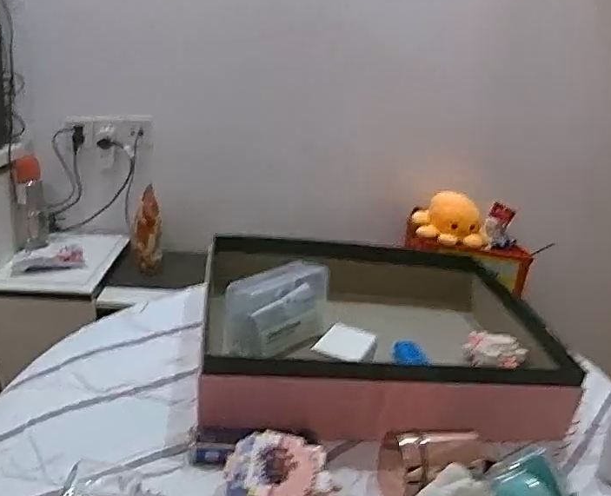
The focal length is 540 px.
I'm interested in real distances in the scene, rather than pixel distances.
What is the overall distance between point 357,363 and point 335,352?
0.07 meters

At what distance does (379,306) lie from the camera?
0.54m

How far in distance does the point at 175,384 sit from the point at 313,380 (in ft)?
0.37

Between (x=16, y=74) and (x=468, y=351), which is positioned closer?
(x=468, y=351)

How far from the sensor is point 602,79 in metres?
1.47

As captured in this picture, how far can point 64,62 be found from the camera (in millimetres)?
1344

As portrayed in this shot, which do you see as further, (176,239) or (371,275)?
(176,239)

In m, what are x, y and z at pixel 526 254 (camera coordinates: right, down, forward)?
(0.611, -0.007, 1.399)

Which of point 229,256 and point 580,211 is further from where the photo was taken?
point 580,211

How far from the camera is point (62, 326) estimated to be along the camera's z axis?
46.12 inches

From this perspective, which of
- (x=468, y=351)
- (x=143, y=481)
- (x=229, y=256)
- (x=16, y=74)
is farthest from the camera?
(x=16, y=74)

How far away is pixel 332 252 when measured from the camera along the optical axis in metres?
0.54

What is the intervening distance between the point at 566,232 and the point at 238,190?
104.9cm

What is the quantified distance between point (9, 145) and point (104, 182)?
11.67 inches

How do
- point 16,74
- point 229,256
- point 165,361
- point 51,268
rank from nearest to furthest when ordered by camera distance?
point 165,361 < point 229,256 < point 51,268 < point 16,74

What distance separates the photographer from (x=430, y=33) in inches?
55.59

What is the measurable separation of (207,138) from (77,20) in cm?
50.4

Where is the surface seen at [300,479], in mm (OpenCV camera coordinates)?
(0, 122, 266)

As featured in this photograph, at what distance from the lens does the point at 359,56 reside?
1.42 m

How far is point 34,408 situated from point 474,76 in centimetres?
146.5

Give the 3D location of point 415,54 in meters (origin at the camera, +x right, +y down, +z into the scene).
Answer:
(0.325, -0.552, 1.429)

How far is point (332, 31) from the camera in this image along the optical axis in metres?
1.39

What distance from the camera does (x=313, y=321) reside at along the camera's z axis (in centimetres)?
44.3
